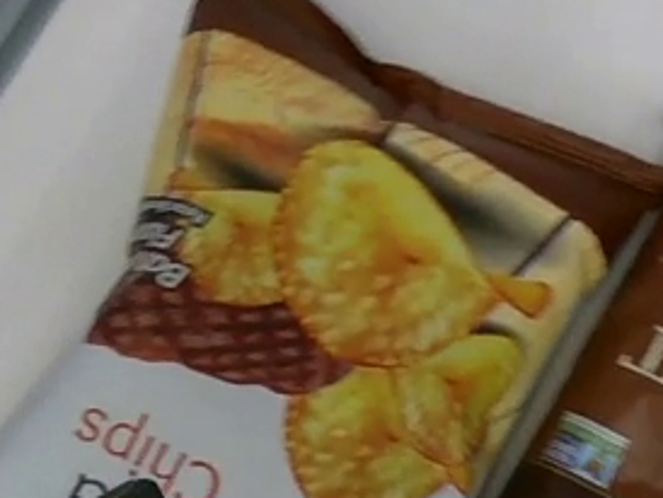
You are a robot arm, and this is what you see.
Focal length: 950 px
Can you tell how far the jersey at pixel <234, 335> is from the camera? Not visible.
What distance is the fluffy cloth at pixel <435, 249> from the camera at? Fluffy cloth not visible.
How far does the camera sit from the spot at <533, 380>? 29.6 cm.
